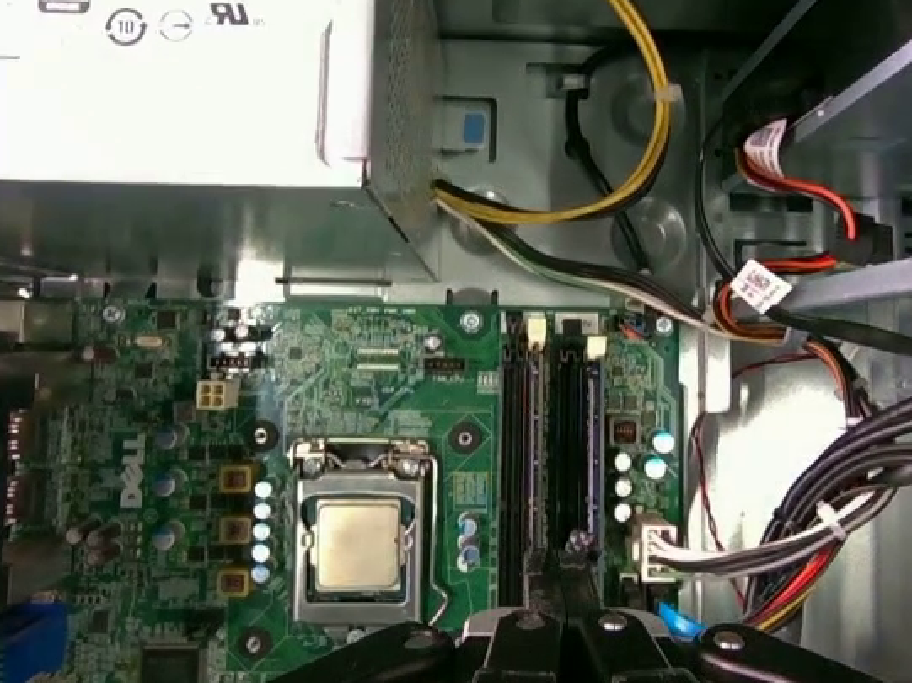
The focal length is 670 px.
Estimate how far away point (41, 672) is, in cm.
22.7
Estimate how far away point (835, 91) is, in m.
0.178
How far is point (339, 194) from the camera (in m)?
0.115
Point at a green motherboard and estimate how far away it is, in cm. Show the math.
Pixel: (169, 473)
Endpoints: (37, 505), (503, 505)
Span in the image = 503 - 37 = 466 px
Actual span ≈ 16.9 cm
Depth = focal length · actual span / span in the image = 670 · 16.9 / 466 = 24.3 cm
